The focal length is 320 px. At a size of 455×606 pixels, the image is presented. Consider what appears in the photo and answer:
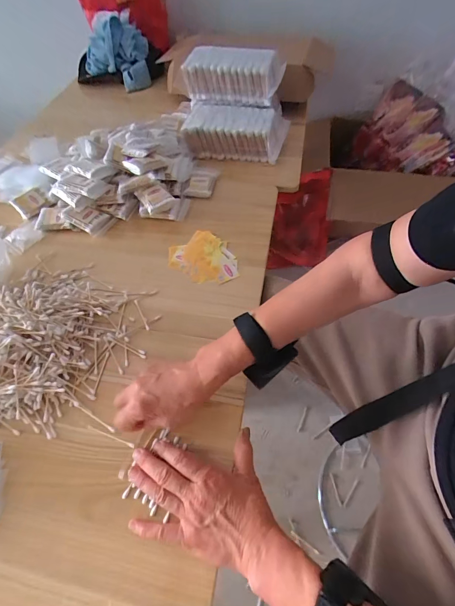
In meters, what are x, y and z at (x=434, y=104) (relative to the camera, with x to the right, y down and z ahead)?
(0.627, -0.603, 0.967)

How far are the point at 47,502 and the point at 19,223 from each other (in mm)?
536

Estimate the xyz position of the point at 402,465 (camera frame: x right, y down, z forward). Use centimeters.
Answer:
(21.0, 19.5, 38.4)

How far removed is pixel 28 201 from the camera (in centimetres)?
67.4

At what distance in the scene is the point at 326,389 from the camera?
505 mm

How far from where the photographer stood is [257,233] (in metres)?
0.612

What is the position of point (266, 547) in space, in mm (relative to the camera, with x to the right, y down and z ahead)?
(37, 237, 309)

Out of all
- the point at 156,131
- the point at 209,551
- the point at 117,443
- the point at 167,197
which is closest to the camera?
the point at 209,551

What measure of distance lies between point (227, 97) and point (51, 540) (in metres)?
0.872

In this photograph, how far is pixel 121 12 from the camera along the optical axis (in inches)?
37.75

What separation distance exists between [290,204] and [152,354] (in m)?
0.823

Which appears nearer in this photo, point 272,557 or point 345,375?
point 272,557

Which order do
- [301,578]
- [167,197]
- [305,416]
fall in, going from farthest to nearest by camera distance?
[305,416] > [167,197] > [301,578]

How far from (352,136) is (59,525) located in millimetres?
1244

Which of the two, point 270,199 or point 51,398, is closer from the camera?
point 51,398

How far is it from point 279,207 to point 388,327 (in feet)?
2.385

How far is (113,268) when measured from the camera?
1.933ft

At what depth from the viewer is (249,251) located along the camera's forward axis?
58.9cm

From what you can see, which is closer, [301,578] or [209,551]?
[301,578]

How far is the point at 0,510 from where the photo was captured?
0.374m

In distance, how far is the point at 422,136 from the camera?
980 mm

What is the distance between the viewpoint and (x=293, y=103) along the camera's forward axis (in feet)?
2.663

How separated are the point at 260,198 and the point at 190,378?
45.0cm
